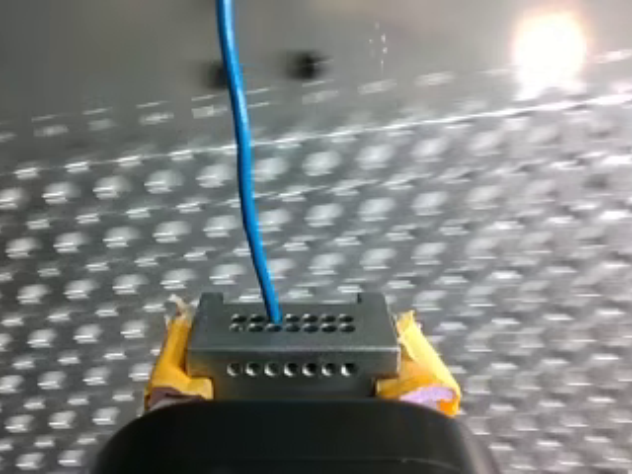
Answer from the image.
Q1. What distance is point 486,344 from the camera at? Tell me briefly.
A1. The depth of point 486,344 is 24 cm.

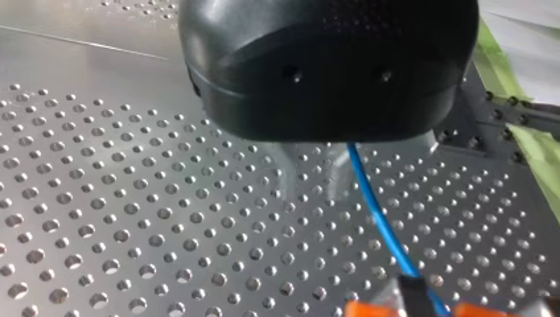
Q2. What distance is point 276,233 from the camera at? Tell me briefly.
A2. The depth of point 276,233 is 26 cm.

